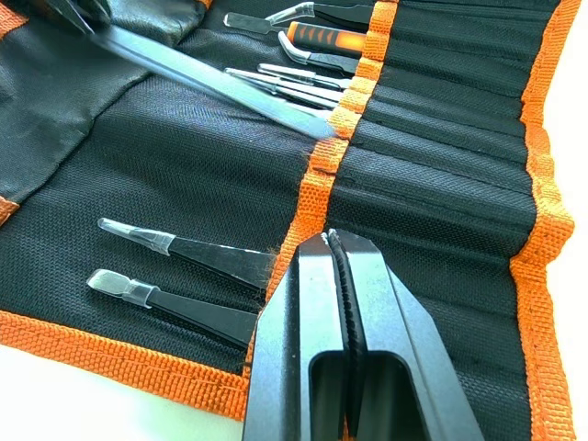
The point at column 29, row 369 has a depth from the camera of 9cm.
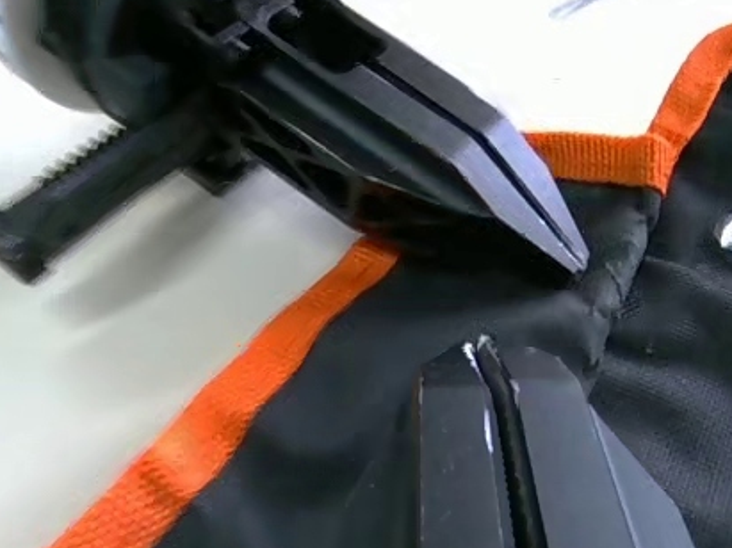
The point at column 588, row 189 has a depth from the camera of 14cm.
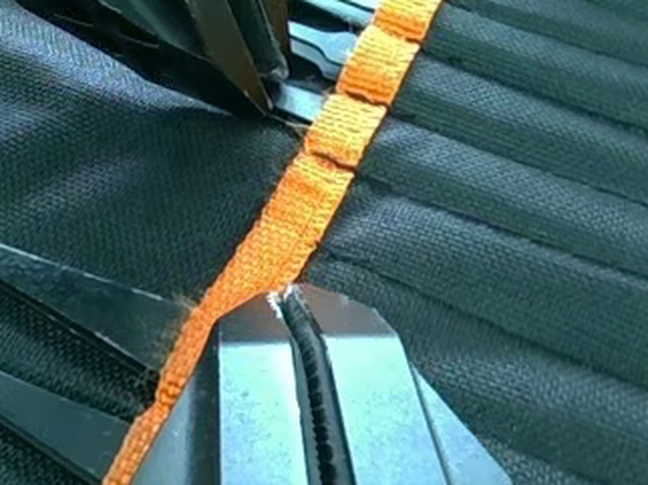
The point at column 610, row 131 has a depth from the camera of 14cm.
